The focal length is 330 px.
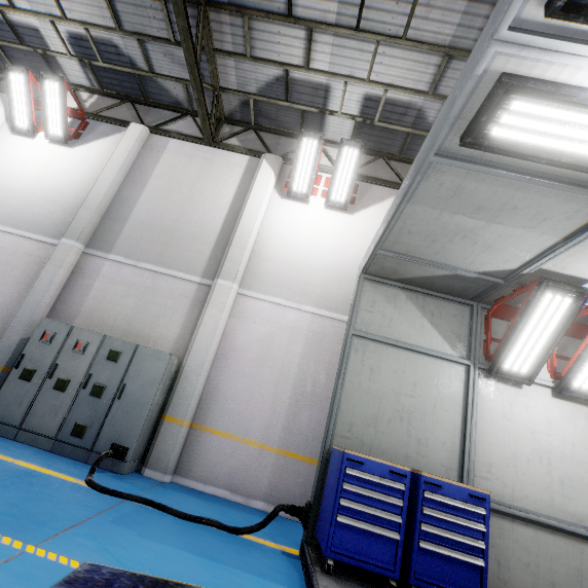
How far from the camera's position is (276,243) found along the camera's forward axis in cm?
814

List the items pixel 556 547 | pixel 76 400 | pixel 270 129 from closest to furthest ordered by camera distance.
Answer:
1. pixel 556 547
2. pixel 76 400
3. pixel 270 129

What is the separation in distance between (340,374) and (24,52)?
12504 millimetres

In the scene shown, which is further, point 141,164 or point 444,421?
point 141,164

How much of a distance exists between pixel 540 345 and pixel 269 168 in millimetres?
6986

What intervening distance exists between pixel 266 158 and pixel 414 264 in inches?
216

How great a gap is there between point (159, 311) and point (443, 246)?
5846 millimetres

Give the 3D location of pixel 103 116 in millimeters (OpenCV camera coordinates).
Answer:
(-5531, -5130, 9354)

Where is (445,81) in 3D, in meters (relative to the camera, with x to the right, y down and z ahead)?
(3.29, -4.63, 7.39)

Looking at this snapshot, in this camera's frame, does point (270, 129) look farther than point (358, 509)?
Yes

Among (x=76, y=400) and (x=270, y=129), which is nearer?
(x=76, y=400)

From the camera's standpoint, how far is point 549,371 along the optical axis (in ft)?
17.4

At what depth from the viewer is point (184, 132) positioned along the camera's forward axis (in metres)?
9.39

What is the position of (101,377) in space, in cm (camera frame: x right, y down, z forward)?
(-366, 159, 607)

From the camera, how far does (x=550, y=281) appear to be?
4474mm

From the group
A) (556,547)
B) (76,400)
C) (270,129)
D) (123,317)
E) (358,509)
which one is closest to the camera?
(358,509)

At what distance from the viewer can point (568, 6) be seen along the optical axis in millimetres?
2103

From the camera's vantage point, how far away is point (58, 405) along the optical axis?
5.84 meters

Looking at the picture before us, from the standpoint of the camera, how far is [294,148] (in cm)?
938

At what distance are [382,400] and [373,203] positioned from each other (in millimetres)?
5532

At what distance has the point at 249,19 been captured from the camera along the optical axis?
7138 millimetres

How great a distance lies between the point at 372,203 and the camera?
8.75 m

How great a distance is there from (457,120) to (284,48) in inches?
249
